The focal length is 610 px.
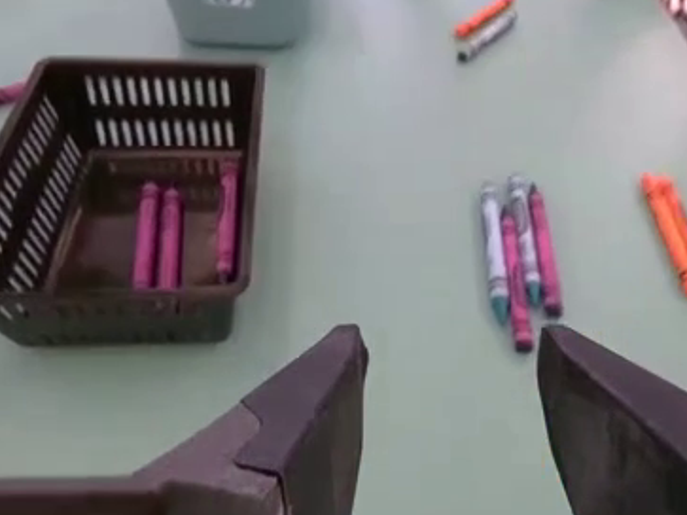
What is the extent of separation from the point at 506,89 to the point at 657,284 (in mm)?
178

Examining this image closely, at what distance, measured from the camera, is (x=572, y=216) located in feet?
1.117

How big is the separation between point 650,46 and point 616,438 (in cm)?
48.8

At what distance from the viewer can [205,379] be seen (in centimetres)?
26.4

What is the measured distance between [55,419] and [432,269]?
0.180 metres

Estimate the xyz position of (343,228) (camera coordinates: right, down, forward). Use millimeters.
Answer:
(1, -16, 330)

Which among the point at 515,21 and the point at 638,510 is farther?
the point at 515,21

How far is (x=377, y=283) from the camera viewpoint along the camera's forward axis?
0.306m

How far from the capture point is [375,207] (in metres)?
0.341

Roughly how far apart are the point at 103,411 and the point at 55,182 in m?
0.124

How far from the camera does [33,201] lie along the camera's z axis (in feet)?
0.960

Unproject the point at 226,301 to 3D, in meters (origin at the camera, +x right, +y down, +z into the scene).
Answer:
(-0.044, 0.017, 0.238)

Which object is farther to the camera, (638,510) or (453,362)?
(453,362)

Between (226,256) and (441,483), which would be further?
(226,256)

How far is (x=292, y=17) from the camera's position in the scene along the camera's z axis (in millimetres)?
424

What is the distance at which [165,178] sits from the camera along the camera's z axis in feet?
1.131

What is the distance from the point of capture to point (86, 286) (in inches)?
11.58
